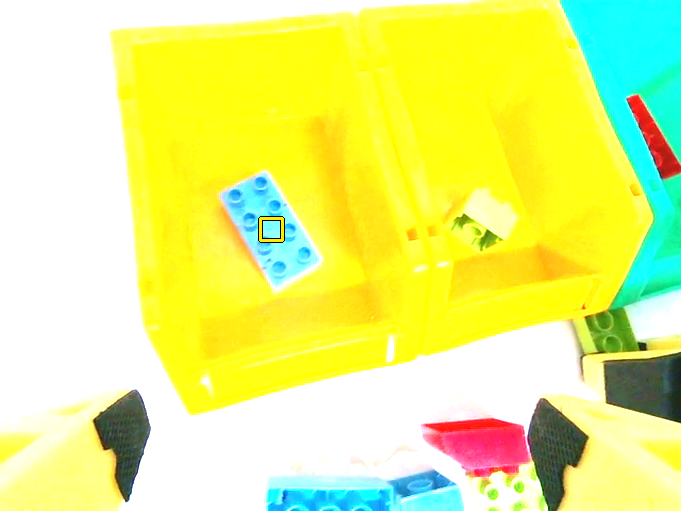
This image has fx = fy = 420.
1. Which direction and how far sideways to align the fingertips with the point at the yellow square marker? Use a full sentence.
Taken left-right from the claw, the point at the yellow square marker is located 3.7 cm to the left.
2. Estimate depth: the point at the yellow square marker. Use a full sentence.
The range from the camera to the point at the yellow square marker is 23.8 cm.
